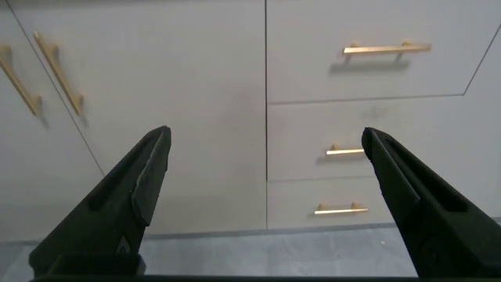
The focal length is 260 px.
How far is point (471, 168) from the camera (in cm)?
62.5
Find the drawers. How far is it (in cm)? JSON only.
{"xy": [376, 93], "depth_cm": 48.8}
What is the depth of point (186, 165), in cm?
58.4
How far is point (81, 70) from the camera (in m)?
0.44
